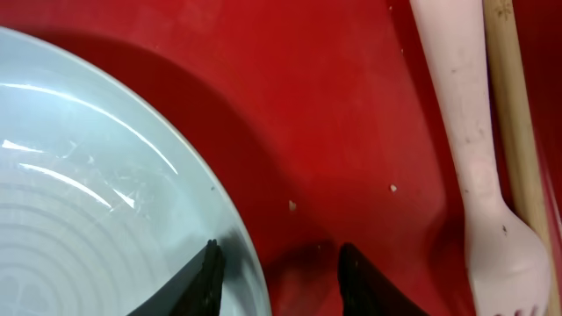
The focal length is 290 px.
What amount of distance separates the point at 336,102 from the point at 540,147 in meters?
0.07

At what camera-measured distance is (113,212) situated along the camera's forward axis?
0.10 meters

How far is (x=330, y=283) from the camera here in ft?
0.34

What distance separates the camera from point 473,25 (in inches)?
3.37

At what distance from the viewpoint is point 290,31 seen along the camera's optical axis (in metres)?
0.09

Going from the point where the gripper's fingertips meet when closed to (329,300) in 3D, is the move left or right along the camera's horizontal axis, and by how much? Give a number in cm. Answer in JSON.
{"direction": "right", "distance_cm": 1.9}

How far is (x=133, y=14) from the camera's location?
0.09 meters

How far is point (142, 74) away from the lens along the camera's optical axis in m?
0.10

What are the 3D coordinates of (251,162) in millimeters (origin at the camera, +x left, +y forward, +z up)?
(10, 98, -1)

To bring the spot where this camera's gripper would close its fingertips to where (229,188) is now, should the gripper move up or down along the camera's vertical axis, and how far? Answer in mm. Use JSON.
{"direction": "up", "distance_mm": 23}

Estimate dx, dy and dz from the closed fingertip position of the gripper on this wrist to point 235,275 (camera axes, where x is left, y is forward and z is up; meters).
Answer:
(0.014, 0.000, -0.006)

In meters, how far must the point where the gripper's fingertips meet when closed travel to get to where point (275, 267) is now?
0.01

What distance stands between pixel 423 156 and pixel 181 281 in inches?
3.31

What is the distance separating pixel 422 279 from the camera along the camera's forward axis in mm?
103

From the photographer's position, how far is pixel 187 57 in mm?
94

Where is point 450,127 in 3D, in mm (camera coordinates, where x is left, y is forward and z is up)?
(-55, 92, 10)

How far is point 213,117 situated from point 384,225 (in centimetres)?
7.0

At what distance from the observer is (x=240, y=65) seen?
0.309 ft

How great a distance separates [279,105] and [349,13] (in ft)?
0.12

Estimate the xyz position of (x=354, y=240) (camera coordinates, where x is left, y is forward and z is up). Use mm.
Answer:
(-26, 102, -29)

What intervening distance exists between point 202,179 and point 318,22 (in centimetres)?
6.3

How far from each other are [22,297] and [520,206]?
0.590ft
